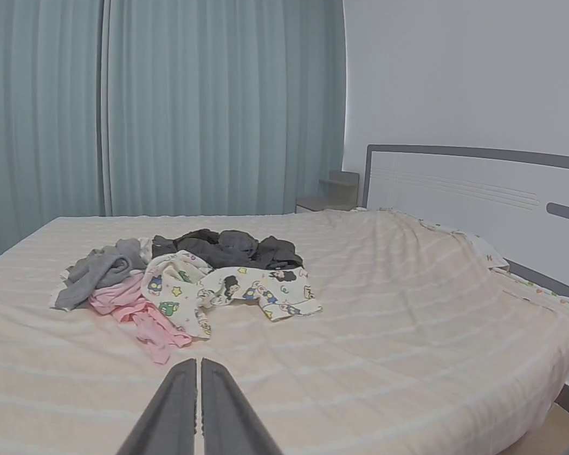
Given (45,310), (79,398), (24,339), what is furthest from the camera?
(45,310)

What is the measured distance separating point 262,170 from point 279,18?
1.10 meters

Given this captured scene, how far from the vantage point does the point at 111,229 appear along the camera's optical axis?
114.0cm

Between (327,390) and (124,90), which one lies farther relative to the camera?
(124,90)

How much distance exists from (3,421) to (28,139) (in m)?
1.73

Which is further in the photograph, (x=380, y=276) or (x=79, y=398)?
(x=380, y=276)

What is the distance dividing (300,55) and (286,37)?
0.533 feet

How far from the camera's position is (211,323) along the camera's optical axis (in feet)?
1.91

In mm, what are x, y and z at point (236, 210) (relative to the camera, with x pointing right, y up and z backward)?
(-324, 113, -1914)

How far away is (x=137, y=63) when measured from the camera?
1.38m

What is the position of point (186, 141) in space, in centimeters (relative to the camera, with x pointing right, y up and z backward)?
(-59.4, 55.0, -163.9)

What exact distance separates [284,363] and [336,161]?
1.93m

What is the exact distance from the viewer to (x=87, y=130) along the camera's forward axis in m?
1.34

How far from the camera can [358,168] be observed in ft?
6.68

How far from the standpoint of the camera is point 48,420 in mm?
249

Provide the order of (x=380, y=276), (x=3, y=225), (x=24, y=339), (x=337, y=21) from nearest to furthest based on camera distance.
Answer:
(x=24, y=339), (x=380, y=276), (x=3, y=225), (x=337, y=21)

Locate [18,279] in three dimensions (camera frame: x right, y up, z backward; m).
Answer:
(-0.756, -0.168, -0.567)

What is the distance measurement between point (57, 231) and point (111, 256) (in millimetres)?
835

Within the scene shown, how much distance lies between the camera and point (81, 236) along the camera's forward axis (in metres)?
0.99

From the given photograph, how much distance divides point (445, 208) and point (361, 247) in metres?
0.55

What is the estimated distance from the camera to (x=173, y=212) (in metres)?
1.71

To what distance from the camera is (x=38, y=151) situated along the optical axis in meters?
1.23

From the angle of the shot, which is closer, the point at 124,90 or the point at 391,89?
the point at 124,90
